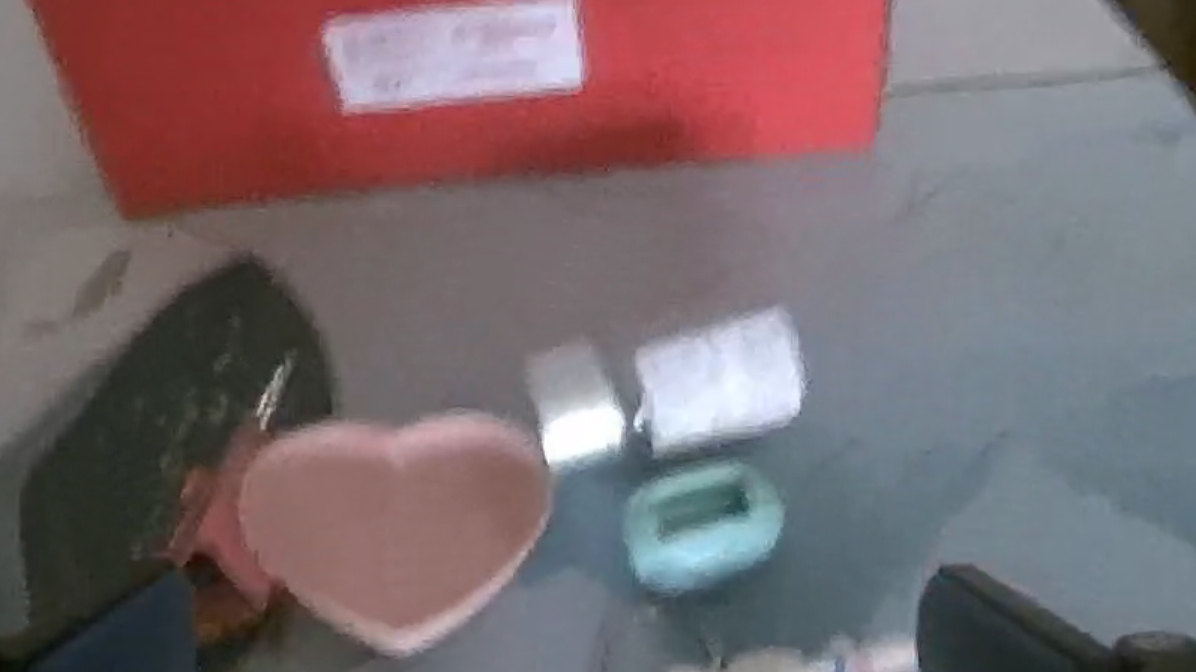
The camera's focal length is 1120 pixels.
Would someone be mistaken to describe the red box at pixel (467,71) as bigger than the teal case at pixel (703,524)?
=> No.
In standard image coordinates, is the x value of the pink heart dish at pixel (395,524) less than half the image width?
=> Yes.
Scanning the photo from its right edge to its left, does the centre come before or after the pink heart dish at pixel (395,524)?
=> Before.
